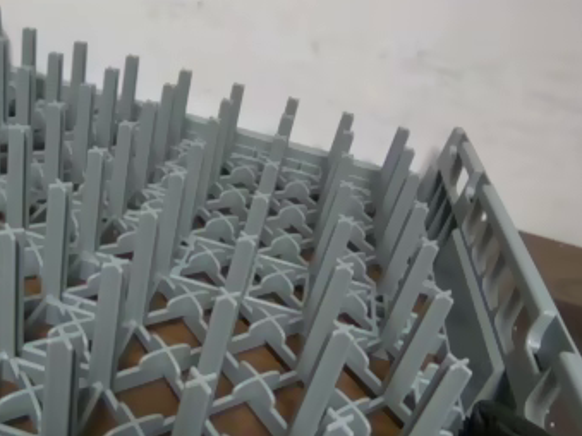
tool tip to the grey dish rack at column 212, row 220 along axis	33 cm
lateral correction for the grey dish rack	left
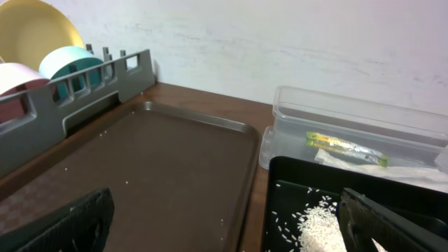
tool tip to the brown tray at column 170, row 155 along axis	26 cm
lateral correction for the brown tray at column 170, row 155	left
